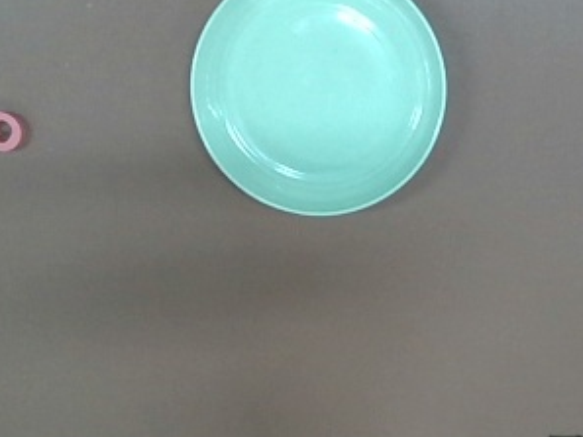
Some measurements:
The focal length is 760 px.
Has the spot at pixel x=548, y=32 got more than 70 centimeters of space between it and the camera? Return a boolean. false
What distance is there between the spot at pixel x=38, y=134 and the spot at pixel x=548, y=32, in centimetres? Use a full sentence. Measured point to point, the spot at pixel x=38, y=134 and the spot at pixel x=548, y=32 are 42.3 centimeters apart.
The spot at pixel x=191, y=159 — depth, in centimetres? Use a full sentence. The spot at pixel x=191, y=159 sits 63.7 centimeters from the camera.
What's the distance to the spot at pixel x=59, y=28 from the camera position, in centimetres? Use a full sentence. The z-distance from the camera to the spot at pixel x=59, y=28 is 62.6 centimeters.
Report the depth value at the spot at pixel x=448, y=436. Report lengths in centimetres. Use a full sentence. The spot at pixel x=448, y=436 has a depth from the camera of 66.5 centimeters.
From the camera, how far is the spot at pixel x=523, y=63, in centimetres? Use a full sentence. The spot at pixel x=523, y=63 appears at a camera distance of 58.0 centimeters.
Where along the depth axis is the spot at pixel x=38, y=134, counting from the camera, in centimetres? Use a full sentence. The spot at pixel x=38, y=134 has a depth from the camera of 65.0 centimeters.
